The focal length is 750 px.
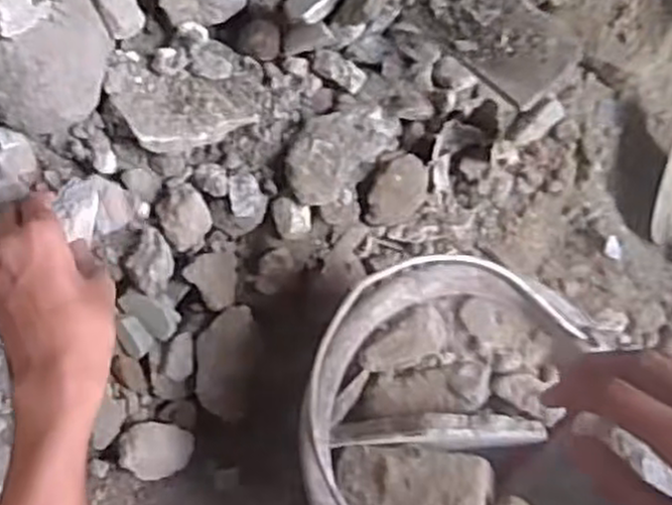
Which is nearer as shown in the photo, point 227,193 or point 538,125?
point 227,193

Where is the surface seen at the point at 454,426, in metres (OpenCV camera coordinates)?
(0.082, 0.125, 0.549)

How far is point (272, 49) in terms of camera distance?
0.601 m

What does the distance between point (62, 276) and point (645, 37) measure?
1.718 ft

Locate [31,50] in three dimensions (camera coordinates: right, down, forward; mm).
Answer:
(-207, -137, 498)

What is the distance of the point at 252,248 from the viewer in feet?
2.090

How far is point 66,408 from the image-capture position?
1.259ft

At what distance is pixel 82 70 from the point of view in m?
0.524

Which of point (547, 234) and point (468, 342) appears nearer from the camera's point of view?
point (468, 342)

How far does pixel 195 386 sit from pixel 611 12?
18.06 inches

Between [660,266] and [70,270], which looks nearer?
[70,270]

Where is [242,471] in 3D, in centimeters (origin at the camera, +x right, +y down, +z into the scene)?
(-8.1, 18.7, 62.6)

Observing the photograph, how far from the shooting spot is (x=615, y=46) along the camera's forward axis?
2.272ft

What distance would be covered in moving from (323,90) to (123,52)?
0.158 meters

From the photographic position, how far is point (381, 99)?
627mm

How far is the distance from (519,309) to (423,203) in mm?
142

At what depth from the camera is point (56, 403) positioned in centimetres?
38.3

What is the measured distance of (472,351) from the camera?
1.888 ft

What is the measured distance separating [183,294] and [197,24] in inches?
8.26

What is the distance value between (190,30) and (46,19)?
0.365 ft

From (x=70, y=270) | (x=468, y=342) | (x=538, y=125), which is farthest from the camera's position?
(x=538, y=125)

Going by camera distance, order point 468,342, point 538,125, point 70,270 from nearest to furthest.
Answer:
point 70,270, point 468,342, point 538,125

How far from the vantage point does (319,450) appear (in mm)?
489
